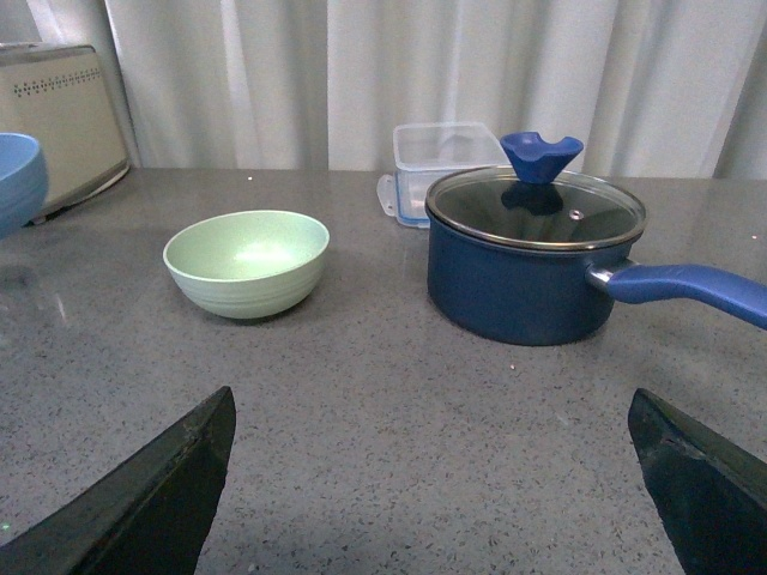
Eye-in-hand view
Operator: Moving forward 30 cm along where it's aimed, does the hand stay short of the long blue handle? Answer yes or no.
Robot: no
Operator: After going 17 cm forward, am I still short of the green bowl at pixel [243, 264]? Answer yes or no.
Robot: yes
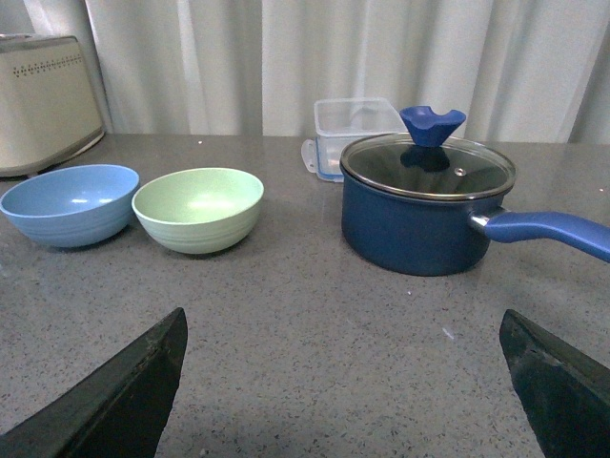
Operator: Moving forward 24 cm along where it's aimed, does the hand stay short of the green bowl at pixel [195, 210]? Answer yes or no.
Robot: yes
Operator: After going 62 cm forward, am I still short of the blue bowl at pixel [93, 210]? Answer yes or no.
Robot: no
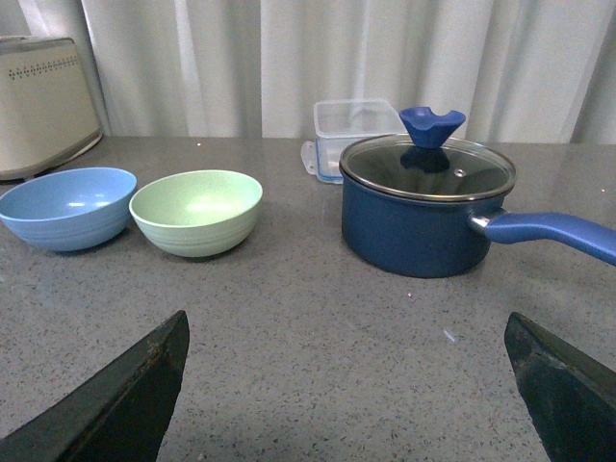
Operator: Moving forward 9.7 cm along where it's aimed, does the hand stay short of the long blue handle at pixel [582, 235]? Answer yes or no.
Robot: yes
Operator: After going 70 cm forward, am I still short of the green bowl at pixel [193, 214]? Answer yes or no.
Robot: no
